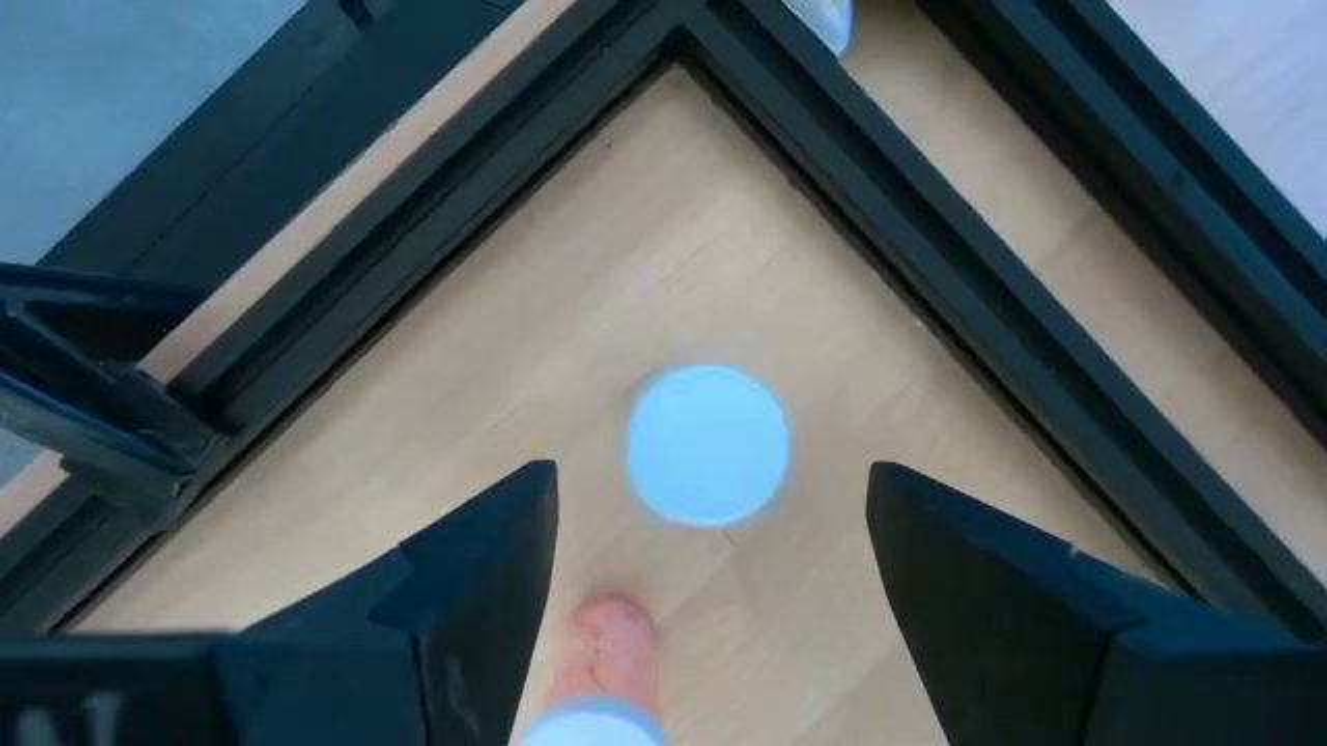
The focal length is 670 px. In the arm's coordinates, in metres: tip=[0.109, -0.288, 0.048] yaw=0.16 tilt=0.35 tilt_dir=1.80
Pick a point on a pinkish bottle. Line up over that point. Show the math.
Pinkish bottle: pixel (602, 668)
Where the gripper would land: (728, 487)
Error right in the picture ≈ -0.025 m
Error up in the picture ≈ -0.049 m
Picture right, in the arm's axes = (cos(yaw), sin(yaw)) = (cos(0.16), sin(0.16)) = (0.987, 0.159)
Picture up, in the arm's axes = (-sin(yaw), cos(yaw)) = (-0.159, 0.987)
Move = error right · picture right + error up · picture up = -0.025 · (0.987, 0.159) + (-0.049) · (-0.159, 0.987) = (-0.017, -0.052) m
New position = tip + move = (0.109, -0.288) + (-0.017, -0.052) = (0.092, -0.340) m
Distance to move = √((-0.017)² + (-0.052)²) = 0.055 m
Lined up to begin with (within 0.02 m)? 0.055 ≥ 0.02, so no
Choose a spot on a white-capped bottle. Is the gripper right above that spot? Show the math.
White-capped bottle: pixel (708, 444)
Where the gripper would land: (728, 487)
Error right in the picture ≈ -0.003 m
Error up in the picture ≈ 0.008 m
Picture right, in the arm's axes = (cos(yaw), sin(yaw)) = (cos(0.16), sin(0.16)) = (0.987, 0.159)
Picture up, in the arm's axes = (-sin(yaw), cos(yaw)) = (-0.159, 0.987)
Move = error right · picture right + error up · picture up = -0.003 · (0.987, 0.159) + 0.008 · (-0.159, 0.987) = (-0.004, 0.007) m
New position = tip + move = (0.109, -0.288) + (-0.004, 0.007) = (0.105, -0.281) m
Distance to move = √((-0.004)² + 0.007²) = 0.008 m
Lined up (within 0.02 m)? 0.008 < 0.02, so yes
